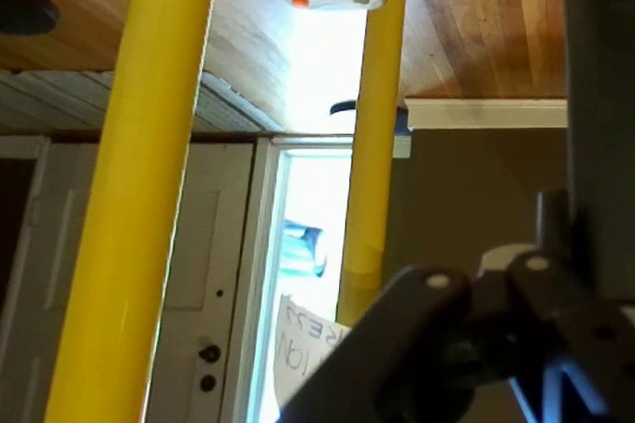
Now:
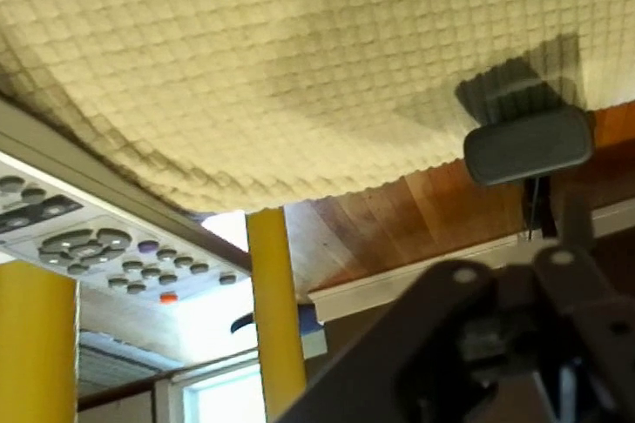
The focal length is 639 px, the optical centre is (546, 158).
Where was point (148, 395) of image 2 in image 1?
[250, 147]
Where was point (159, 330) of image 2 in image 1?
[270, 92]
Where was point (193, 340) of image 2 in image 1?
[296, 112]
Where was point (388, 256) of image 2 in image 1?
[486, 84]
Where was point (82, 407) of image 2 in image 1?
[193, 140]
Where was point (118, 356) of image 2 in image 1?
[231, 104]
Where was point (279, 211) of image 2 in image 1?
[400, 0]
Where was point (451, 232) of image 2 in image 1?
[549, 81]
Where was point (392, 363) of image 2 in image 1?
on the gripper
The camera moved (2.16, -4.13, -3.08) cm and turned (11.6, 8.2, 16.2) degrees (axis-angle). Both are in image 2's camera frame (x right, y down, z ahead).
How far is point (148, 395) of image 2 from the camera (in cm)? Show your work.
In image 1: (250, 147)
Lens distortion: small
Corrected for the turn = (250, 147) rotated by (-11.6, -8.2, -16.2) degrees = (148, 389)
Shift in y = 389 - 395 = -6 px, too small to triangulate
Depth ≈ 268.1 cm
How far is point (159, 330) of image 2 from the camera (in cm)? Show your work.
In image 1: (270, 92)
Lens distortion: small
Corrected for the turn = (270, 92) rotated by (-11.6, -8.2, -16.2) degrees = (161, 321)
Shift in y = 321 - 330 = -9 px, too small to triangulate
Depth ≈ 224.2 cm
